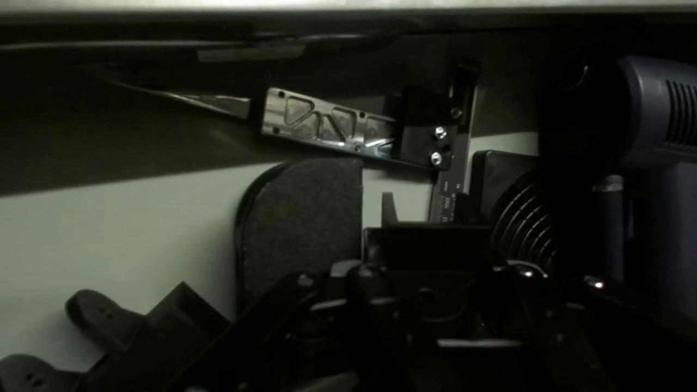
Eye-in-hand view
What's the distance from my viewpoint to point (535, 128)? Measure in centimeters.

~22.7 cm

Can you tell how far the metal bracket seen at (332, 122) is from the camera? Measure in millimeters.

~178 mm

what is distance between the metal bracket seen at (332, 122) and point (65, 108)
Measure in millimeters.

~106 mm

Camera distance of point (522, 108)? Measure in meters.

~0.223 m

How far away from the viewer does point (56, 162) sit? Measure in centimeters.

~15.9 cm

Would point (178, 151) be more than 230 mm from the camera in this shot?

no

